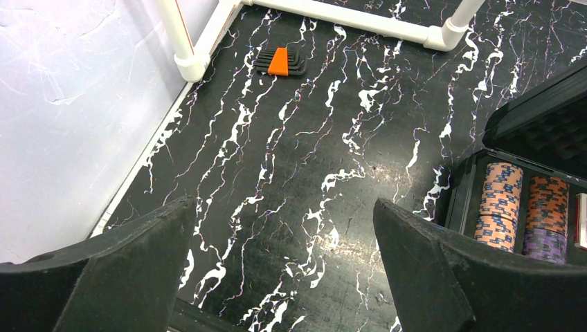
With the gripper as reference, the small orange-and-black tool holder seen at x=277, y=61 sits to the left.
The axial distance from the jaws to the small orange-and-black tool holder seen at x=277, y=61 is 35cm.
